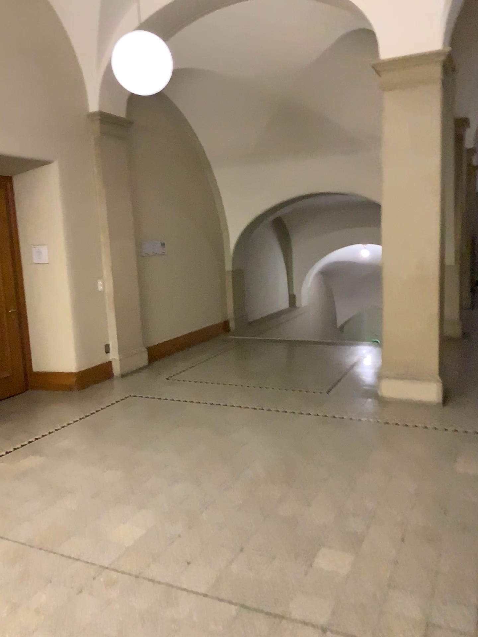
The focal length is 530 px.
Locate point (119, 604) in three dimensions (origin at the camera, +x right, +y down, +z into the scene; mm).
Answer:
(-561, 1390, 2500)

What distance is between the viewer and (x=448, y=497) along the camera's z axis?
3334 mm

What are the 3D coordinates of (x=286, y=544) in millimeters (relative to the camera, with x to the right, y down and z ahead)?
(268, 1292, 2920)

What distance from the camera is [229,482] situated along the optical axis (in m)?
3.69

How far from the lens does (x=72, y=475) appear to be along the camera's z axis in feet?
12.8

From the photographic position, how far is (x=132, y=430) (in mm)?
4762

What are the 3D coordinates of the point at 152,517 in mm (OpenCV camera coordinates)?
(-534, 1279, 3273)

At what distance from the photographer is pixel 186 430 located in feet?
15.5

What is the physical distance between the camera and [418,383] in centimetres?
495

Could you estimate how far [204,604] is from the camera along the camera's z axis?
247 cm

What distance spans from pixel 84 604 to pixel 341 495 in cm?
169

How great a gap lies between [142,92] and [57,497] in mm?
3229

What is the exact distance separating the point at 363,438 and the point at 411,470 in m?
0.65

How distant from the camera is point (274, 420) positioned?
487 cm

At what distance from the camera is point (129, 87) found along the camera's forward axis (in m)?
4.36

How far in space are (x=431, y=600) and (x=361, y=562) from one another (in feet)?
1.27
